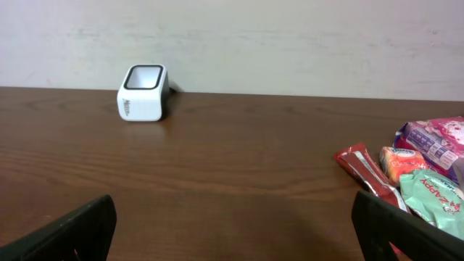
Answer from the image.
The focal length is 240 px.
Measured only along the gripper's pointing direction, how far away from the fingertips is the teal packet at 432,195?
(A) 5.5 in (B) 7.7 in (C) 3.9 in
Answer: A
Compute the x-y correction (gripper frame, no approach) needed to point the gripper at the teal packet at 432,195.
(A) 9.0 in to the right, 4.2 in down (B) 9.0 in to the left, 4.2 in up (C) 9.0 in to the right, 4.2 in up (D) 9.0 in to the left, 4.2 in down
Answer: A
